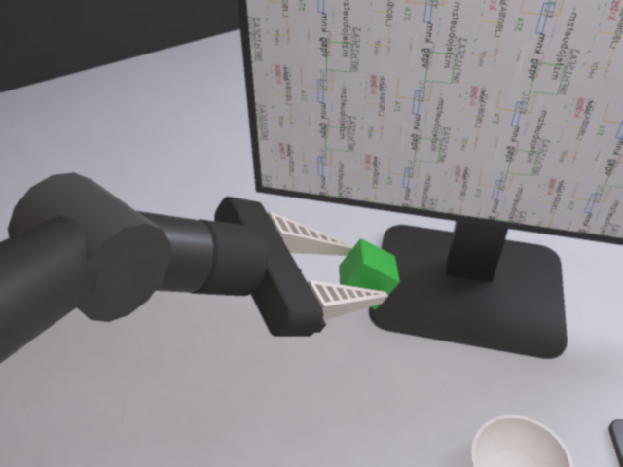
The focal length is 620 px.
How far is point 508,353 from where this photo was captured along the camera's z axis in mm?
674

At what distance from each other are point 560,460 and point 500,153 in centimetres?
29.0

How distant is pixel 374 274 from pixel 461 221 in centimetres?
19.6

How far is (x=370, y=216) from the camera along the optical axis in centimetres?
83.0

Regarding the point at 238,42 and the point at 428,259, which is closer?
the point at 428,259

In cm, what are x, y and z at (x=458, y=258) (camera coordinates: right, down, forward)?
(17.0, 2.9, 71.6)

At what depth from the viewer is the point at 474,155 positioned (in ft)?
1.969

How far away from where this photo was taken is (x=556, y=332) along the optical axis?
2.235 ft

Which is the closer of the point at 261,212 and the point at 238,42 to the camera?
the point at 261,212

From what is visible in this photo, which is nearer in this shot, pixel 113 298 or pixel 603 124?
pixel 113 298

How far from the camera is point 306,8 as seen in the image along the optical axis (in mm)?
533

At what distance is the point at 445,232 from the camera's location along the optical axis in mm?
793

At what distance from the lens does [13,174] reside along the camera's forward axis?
898mm

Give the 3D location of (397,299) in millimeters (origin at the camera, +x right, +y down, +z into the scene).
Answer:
(100, 76, 716)

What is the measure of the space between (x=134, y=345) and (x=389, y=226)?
0.354m

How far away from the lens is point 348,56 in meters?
0.557

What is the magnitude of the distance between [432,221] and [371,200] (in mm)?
180
